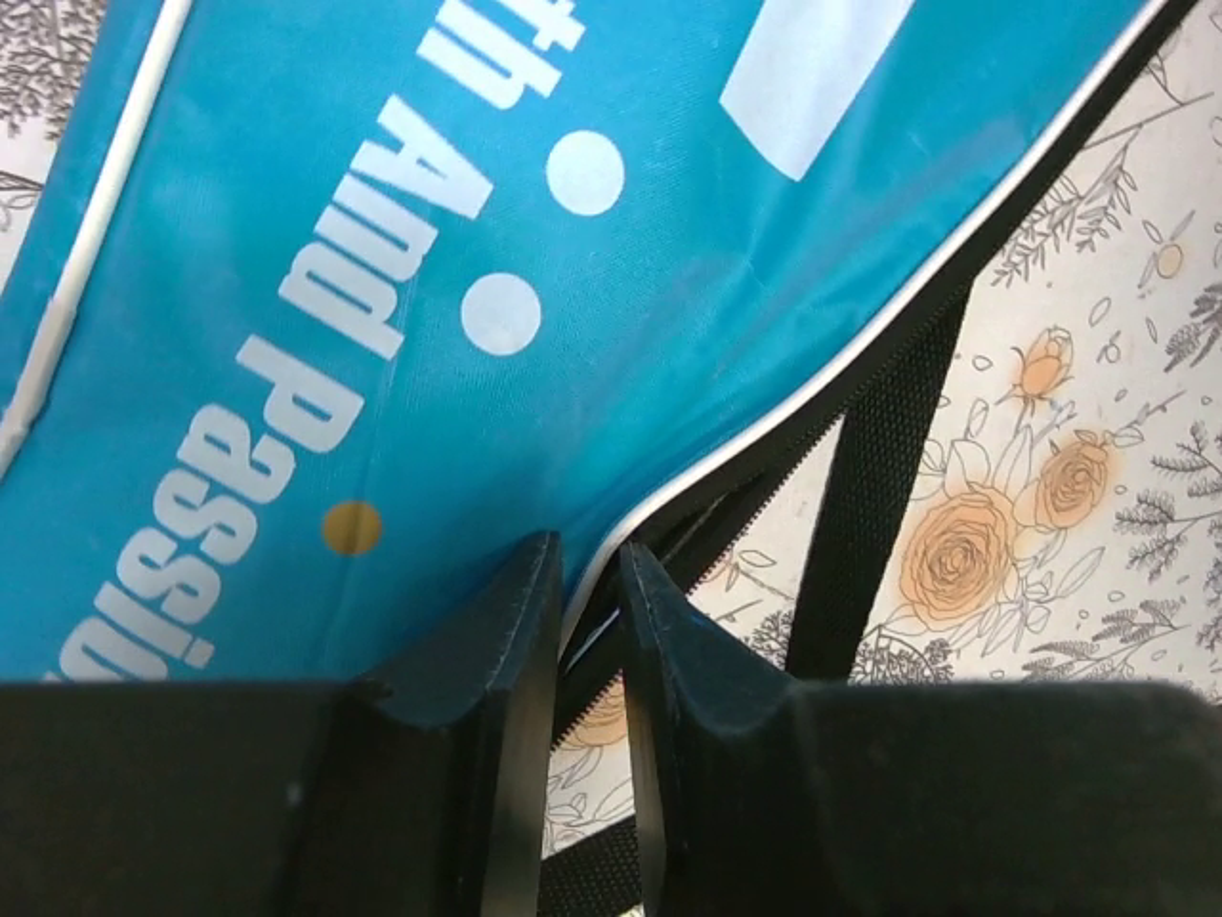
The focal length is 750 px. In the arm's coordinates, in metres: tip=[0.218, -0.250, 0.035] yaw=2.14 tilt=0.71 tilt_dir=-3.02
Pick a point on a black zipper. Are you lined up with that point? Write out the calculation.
Black zipper: at (697, 526)
Spot straight below the gripper: (583, 550)
Gap right in the image: about 0.028 m
Gap up in the image: about 0.000 m
Image right, in the arm's axes = (cos(yaw), sin(yaw)) = (cos(2.14), sin(2.14)) = (-0.539, 0.842)
Image up, in the arm's axes = (-sin(yaw), cos(yaw)) = (-0.842, -0.539)
Move = gap right * image right + gap up * image up = 0.028 * (-0.539, 0.842) + 0.000 * (-0.842, -0.539) = (-0.015, 0.024) m
Goal = tip + move = (0.218, -0.250) + (-0.015, 0.024) = (0.203, -0.226) m
Length of the move = sqrt((-0.015)^2 + 0.024^2) = 0.028 m
Lined up (within 0.02 m)? 0.028 >= 0.02, so no
